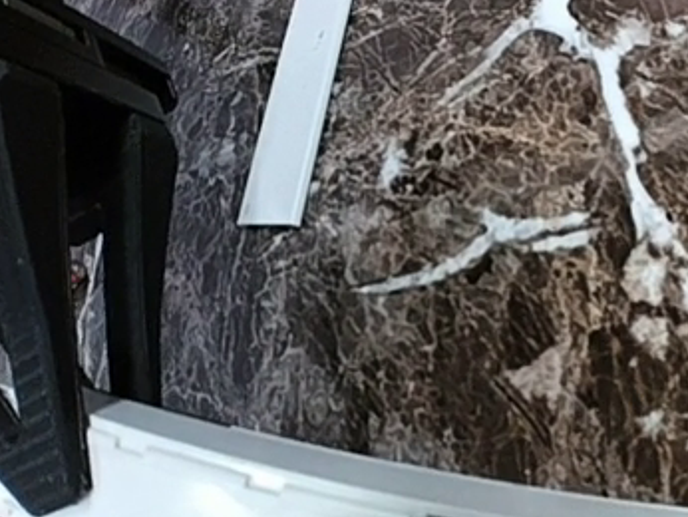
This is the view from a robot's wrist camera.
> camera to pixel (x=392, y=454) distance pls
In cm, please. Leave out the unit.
17.7
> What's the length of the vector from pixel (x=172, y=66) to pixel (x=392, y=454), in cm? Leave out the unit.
21.2
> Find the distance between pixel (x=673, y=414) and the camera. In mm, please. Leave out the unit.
135
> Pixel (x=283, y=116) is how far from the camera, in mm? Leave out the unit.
236
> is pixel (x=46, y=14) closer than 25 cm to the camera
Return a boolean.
true
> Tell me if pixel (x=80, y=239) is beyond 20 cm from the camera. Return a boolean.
false
